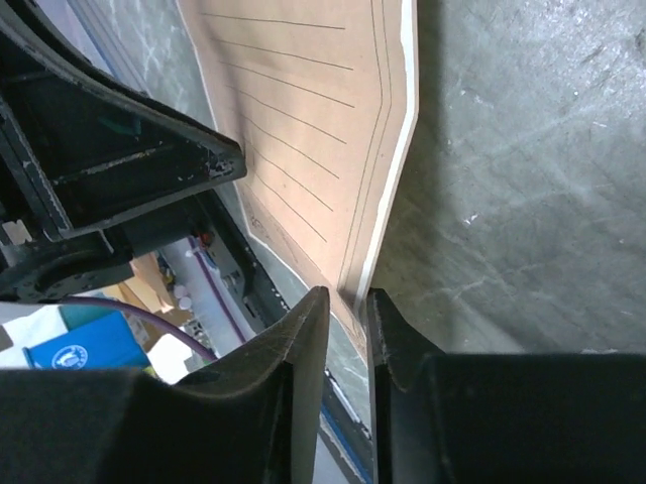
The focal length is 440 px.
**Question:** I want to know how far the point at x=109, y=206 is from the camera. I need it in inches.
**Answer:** That's 7.9 in.

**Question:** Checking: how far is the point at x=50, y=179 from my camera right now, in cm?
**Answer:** It's roughly 18.3 cm from the lens.

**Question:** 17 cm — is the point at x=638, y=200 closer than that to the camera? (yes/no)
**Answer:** yes

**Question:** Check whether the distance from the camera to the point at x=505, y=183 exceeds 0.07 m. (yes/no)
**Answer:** yes

